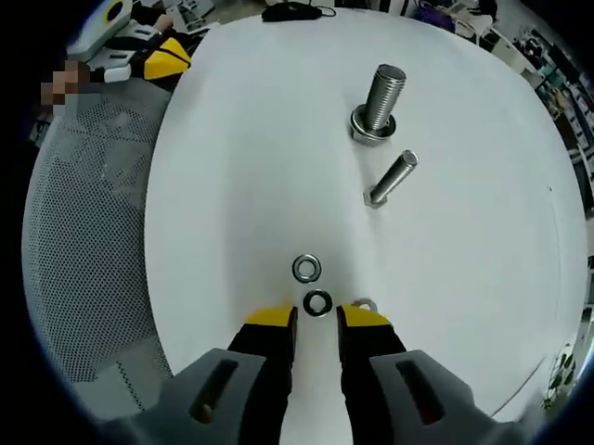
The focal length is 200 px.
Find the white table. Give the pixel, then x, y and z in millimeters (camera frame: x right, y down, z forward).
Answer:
[233,139], at (-65, -71, 152)

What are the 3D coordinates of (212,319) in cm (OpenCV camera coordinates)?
(-7.3, 7.5, 12.3)

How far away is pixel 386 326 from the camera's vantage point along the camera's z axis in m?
0.079

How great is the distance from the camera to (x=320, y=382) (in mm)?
110

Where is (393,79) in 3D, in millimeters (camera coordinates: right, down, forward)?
(49, -80, 81)

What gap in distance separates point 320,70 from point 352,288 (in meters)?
0.214

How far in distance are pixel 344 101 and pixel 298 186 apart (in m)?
0.097

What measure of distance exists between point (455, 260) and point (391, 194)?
0.078 meters

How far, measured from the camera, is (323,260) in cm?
12.9

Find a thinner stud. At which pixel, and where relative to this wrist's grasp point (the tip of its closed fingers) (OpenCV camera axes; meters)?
(391,179), offset (0.033, -0.078, -0.031)

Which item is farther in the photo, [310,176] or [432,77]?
[432,77]

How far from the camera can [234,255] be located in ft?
0.432

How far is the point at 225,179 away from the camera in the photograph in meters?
0.144

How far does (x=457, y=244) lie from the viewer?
4.94 inches

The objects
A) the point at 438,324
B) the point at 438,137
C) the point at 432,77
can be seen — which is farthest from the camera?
the point at 432,77

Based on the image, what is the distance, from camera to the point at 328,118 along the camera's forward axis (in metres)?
0.151

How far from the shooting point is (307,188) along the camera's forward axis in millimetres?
139

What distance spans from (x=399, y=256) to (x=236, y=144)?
157 mm

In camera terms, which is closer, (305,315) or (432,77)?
(305,315)

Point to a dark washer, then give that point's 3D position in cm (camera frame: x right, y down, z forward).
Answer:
(316, 302), at (0.6, 5.4, 12.3)

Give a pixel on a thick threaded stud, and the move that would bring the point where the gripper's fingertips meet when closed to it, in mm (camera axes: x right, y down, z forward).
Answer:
[381, 100], offset (36, -132, -26)

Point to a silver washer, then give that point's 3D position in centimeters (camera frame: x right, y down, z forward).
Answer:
[307,268], at (0.0, 3.1, 12.8)
